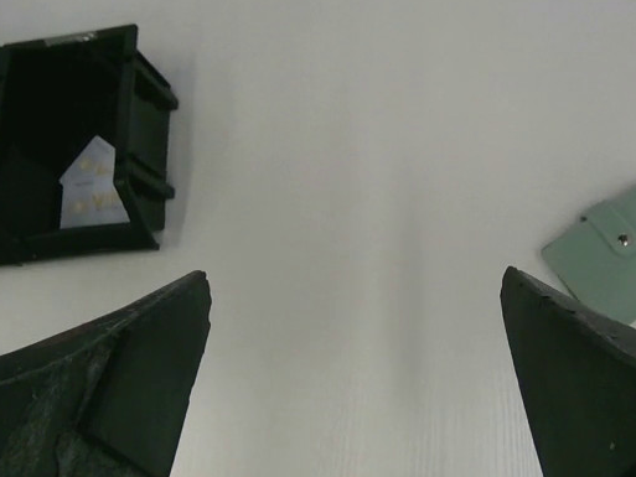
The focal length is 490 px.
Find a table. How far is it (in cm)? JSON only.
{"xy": [382, 62], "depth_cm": 44.5}
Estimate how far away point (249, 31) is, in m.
0.474
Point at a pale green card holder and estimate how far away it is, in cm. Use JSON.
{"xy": [634, 250], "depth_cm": 35.9}
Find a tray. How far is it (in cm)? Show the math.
Position in the image: (150, 161)
Endpoints: (75, 34), (75, 255)
Size in pixels = 255 - 34 = 221 px
Physical size ≈ 18.2 cm
Distance from the camera = focal length * physical size / size in pixels = 490 * 18.2 / 221 = 40.4 cm
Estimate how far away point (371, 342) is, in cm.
37.0
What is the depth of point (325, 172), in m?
0.417
